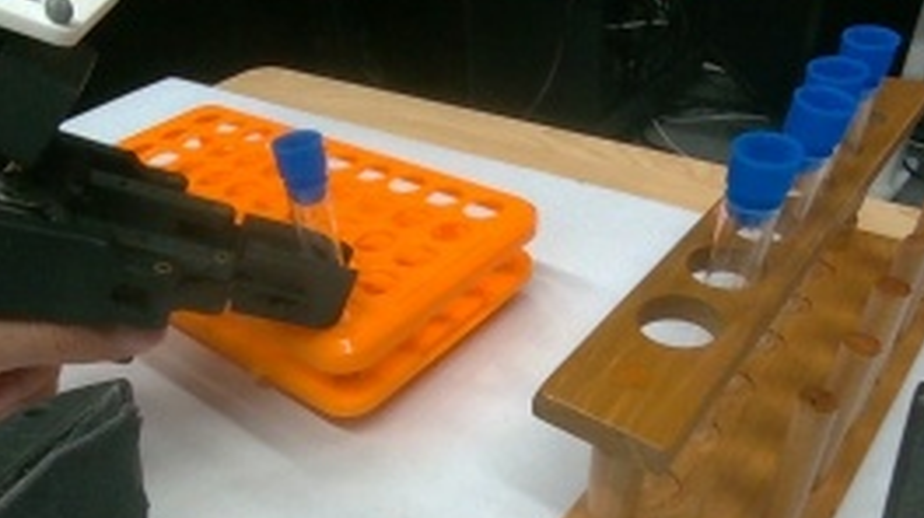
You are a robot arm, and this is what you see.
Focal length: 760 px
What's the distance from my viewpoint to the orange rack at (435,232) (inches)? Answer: 12.7in.
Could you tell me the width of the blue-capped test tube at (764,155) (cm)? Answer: 1.4cm.
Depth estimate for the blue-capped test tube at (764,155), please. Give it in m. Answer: 0.192m.
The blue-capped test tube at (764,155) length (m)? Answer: 0.041m.
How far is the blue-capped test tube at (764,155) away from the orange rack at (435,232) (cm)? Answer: 15.5cm.
